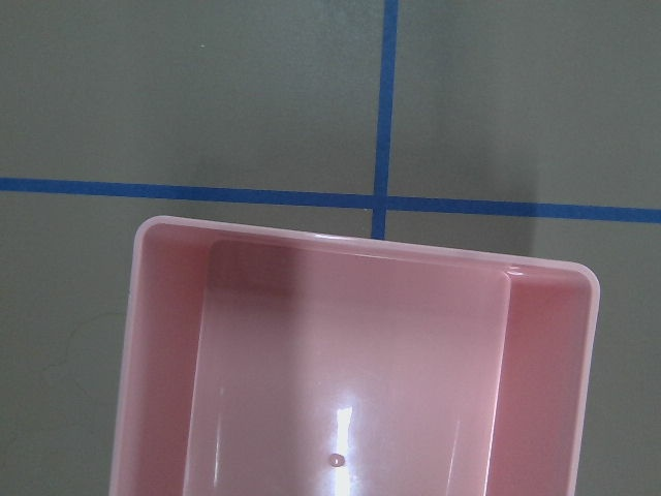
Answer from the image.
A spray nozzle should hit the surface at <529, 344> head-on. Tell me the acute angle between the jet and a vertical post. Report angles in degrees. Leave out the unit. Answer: 87
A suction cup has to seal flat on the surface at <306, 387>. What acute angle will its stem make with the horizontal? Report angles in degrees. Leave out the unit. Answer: 89
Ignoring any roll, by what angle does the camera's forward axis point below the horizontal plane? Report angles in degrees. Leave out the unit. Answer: 87
